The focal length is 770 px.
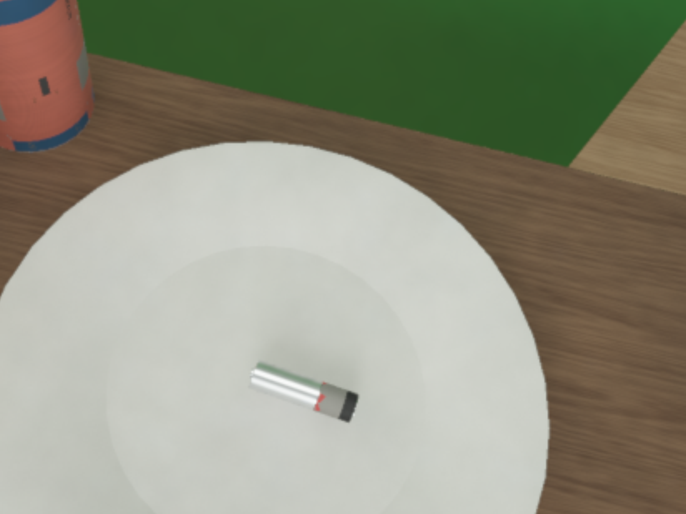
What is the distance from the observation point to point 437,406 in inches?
14.81

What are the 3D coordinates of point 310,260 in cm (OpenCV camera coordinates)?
(-1.7, 0.2, 40.1)

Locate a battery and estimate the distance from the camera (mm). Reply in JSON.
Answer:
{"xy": [303, 391], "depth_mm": 355}

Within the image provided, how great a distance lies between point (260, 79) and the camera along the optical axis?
95.8 centimetres

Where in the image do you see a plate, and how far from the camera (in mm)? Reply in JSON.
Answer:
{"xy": [178, 338], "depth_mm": 370}

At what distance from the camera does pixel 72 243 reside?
370 millimetres

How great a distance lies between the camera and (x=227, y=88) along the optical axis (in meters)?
0.445

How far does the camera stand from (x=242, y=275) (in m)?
0.390

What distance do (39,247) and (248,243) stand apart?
0.339ft

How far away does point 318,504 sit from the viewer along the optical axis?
1.140 ft

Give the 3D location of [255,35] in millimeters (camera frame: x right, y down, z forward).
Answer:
(-102, -256, 892)

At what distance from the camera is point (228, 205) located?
39.9cm

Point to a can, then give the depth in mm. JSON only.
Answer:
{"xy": [12, 49], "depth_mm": 331}

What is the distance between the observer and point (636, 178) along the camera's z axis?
1.531m

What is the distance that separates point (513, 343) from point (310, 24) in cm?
57.6
